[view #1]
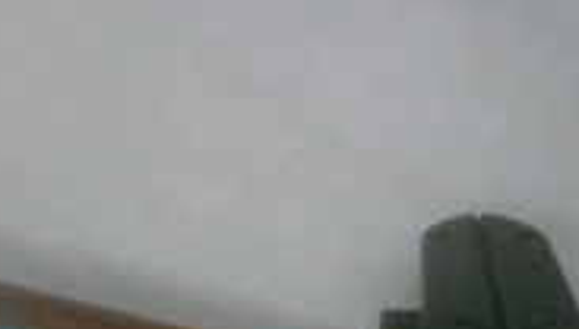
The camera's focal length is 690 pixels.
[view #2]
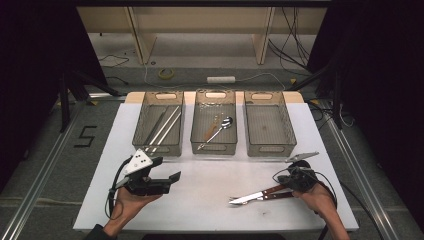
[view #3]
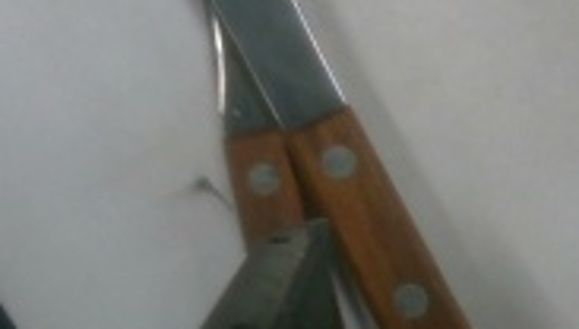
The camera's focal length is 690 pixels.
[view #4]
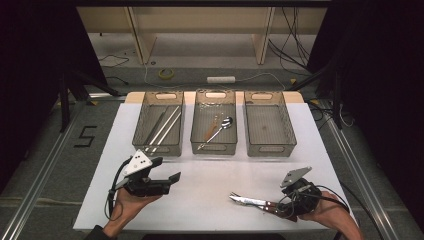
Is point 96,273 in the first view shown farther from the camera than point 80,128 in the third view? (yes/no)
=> No
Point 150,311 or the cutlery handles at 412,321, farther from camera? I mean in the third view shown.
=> Point 150,311
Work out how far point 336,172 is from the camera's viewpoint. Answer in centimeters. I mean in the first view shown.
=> Approx. 12.3 cm
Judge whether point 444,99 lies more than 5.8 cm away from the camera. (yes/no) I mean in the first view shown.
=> Yes
